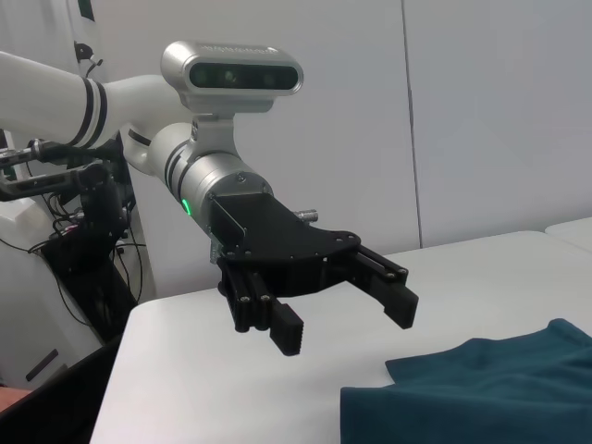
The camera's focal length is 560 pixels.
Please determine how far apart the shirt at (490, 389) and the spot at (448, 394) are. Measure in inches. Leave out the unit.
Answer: 1.3
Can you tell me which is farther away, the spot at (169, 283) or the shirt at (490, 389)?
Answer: spot at (169, 283)
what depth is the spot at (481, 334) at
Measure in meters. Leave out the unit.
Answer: 0.553
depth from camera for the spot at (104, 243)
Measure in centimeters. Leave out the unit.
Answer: 162.6
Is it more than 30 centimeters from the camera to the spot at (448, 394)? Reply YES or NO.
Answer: YES.
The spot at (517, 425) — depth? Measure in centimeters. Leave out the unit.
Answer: 40.3
